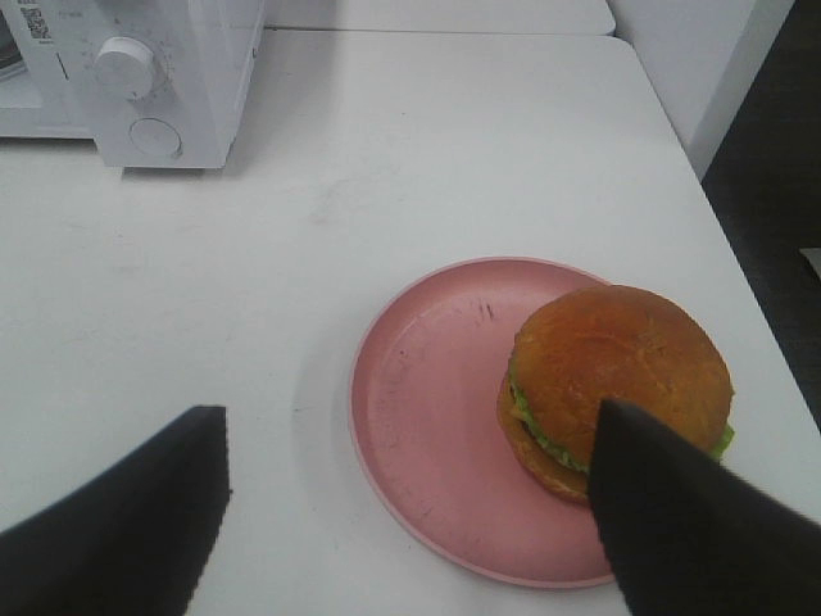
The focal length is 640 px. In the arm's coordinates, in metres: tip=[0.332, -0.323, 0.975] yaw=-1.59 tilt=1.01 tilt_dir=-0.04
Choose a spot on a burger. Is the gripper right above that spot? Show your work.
Burger: pixel (617, 374)
Where the gripper would land: below the picture
Offset right in the picture ≈ 0.105 m
Offset up in the picture ≈ 0.099 m
Picture right, in the arm's axes = (cos(yaw), sin(yaw)) = (cos(-1.59), sin(-1.59)) = (-0.019, -1.000)
Picture up, in the arm's axes = (-sin(yaw), cos(yaw)) = (1.000, -0.019)
Move = offset right × picture right + offset up × picture up = 0.105 × (-0.019, -1.000) + 0.099 × (1.000, -0.019) = (0.097, -0.107) m
Target = tip + move = (0.332, -0.323) + (0.097, -0.107) = (0.429, -0.430) m
Distance to move = √(0.097² + (-0.107)²) = 0.144 m
Lined up (within 0.02 m)? 0.144 ≥ 0.02, so no
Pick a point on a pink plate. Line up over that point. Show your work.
Pink plate: pixel (423, 424)
Where the gripper would land: below the picture
Offset right in the picture ≈ 0.021 m
Offset up in the picture ≈ 0.116 m
Picture right, in the arm's axes = (cos(yaw), sin(yaw)) = (cos(-1.59), sin(-1.59)) = (-0.019, -1.000)
Picture up, in the arm's axes = (-sin(yaw), cos(yaw)) = (1.000, -0.019)
Move = offset right × picture right + offset up × picture up = 0.021 × (-0.019, -1.000) + 0.116 × (1.000, -0.019) = (0.116, -0.023) m
Target = tip + move = (0.332, -0.323) + (0.116, -0.023) = (0.448, -0.346) m
Distance to move = √(0.116² + (-0.023)²) = 0.118 m
Already lined up (within 0.02 m)? 0.118 ≥ 0.02, so no
